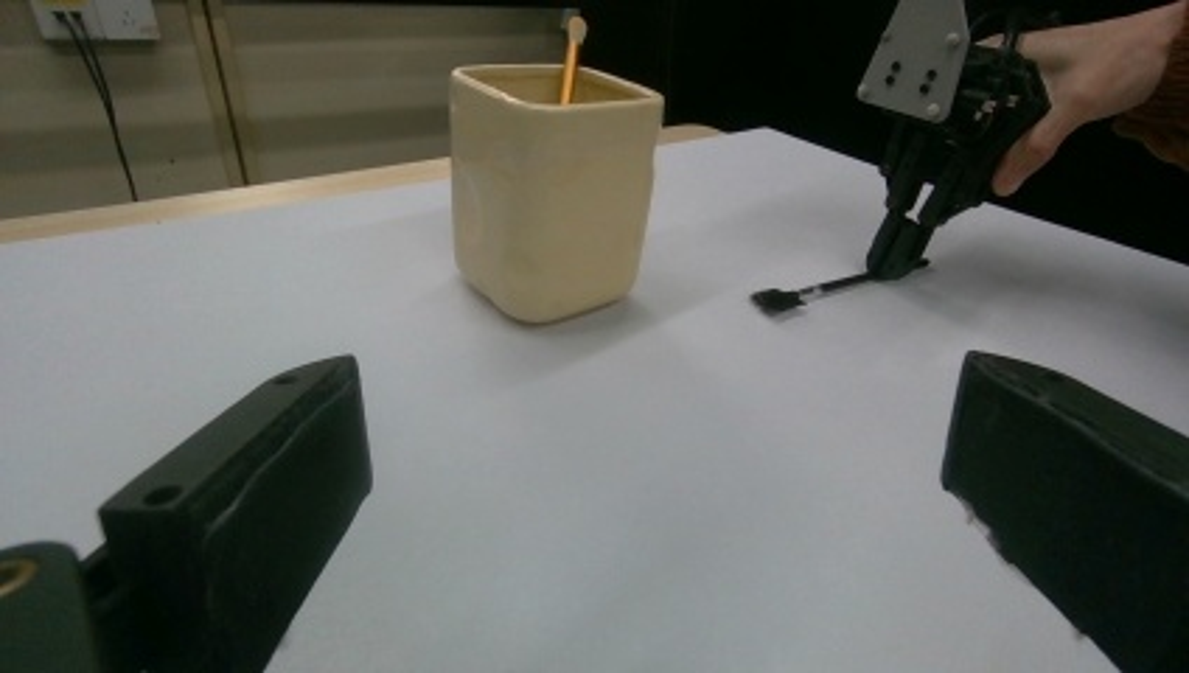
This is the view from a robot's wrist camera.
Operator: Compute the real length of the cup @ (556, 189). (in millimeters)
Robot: 138 millimeters
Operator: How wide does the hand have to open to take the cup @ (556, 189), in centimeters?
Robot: 9.8 centimeters
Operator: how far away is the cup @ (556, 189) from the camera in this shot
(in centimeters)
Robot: 26.3 centimeters
